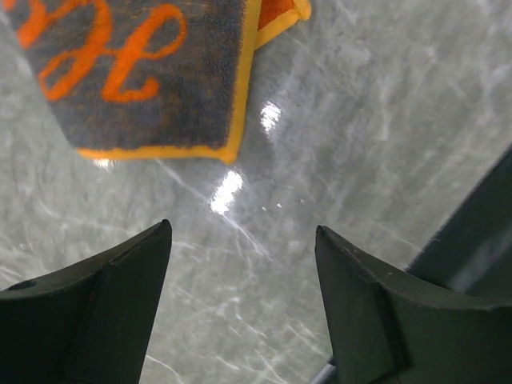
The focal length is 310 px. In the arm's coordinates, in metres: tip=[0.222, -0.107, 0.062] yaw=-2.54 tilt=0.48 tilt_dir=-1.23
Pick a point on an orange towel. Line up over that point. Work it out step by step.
Orange towel: at (280, 15)
Going straight down, the gripper lands at: (234, 185)
Error right in the picture ≈ 0.025 m
Error up in the picture ≈ 0.096 m
Picture right, in the arm's axes = (cos(yaw), sin(yaw)) = (cos(-2.54), sin(-2.54)) = (-0.824, -0.566)
Picture up, in the arm's axes = (-sin(yaw), cos(yaw)) = (0.566, -0.824)
Move = error right × picture right + error up × picture up = 0.025 × (-0.824, -0.566) + 0.096 × (0.566, -0.824) = (0.034, -0.093) m
New position = tip + move = (0.222, -0.107) + (0.034, -0.093) = (0.256, -0.200) m
Distance to move = √(0.034² + (-0.093)²) = 0.099 m
Lined up to begin with (within 0.02 m)? 0.099 ≥ 0.02, so no
